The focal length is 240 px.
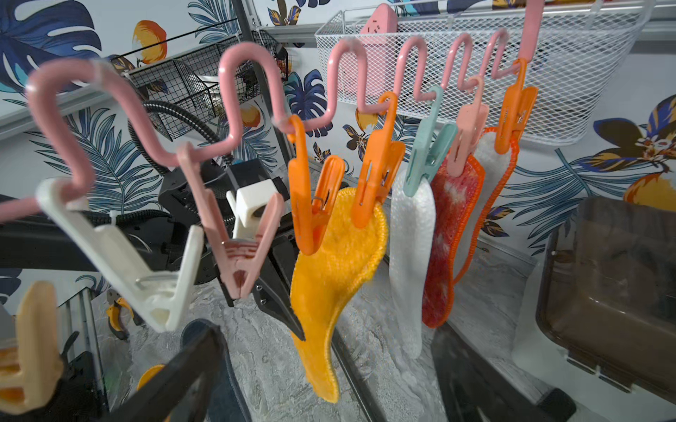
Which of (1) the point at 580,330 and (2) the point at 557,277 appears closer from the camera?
(1) the point at 580,330

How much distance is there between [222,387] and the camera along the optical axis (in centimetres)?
42.6

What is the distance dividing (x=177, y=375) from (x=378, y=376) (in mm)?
420

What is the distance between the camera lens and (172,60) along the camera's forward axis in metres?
0.581

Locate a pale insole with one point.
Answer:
(411, 255)

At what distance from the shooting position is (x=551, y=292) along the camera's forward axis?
299 millimetres

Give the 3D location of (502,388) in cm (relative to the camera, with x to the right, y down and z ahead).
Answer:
(4.9, 4.7, 6.5)

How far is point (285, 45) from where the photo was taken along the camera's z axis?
26.20 inches

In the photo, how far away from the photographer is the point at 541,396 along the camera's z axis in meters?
0.348

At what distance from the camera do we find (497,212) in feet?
1.687

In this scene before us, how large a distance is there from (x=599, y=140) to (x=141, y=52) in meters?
0.887

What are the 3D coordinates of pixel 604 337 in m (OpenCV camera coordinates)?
(0.291, 0.129, 0.248)

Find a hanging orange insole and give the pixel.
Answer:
(329, 263)

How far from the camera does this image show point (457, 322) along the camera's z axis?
0.435 metres

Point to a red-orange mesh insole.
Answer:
(449, 237)

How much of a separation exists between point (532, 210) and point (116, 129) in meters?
0.938

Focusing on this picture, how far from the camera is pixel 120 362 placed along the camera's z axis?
1.619ft

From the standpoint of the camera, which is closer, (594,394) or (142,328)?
(594,394)

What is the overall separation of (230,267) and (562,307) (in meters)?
0.360

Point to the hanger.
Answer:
(531, 29)

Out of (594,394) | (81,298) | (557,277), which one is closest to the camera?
(557,277)
